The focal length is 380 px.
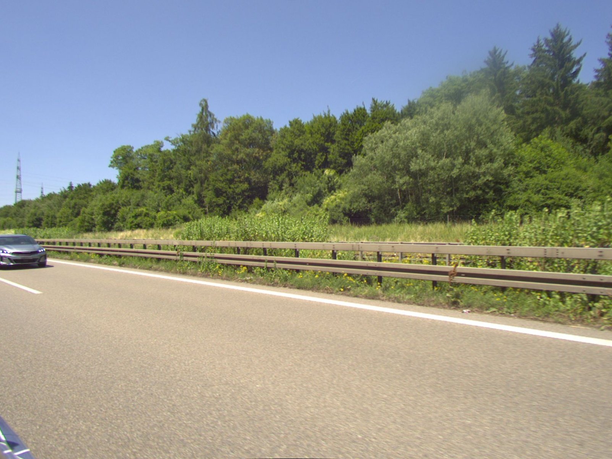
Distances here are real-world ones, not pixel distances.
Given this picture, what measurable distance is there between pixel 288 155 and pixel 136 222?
112 feet

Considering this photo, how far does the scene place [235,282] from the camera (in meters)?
11.1

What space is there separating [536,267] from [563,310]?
50.8 inches

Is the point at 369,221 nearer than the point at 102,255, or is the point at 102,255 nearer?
the point at 102,255

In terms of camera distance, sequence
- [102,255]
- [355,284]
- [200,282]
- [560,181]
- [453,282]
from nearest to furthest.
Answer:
[453,282], [355,284], [200,282], [102,255], [560,181]

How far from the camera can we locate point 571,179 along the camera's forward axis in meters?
31.3

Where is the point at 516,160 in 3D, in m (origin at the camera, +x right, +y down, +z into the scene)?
(18.70, -6.00, 34.61)

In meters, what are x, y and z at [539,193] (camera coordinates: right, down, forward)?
(19.43, -2.93, 32.38)

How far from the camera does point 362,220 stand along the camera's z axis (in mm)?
43360

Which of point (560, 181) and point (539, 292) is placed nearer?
point (539, 292)

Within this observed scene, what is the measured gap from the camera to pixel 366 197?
140 feet

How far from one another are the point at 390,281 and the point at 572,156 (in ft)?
126

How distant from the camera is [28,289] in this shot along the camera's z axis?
10180 millimetres

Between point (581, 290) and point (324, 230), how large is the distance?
305 inches

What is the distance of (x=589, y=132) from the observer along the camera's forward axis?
46332 millimetres

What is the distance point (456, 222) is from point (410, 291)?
30.4m

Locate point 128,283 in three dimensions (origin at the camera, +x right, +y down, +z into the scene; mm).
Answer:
(-5391, 1581, 11402)

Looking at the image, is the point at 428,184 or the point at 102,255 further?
the point at 428,184

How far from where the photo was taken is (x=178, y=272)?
44.8ft

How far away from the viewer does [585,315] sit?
19.6ft

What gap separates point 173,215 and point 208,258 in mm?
63369

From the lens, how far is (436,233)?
109 feet

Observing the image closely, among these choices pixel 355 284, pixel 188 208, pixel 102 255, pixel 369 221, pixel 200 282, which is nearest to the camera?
pixel 355 284
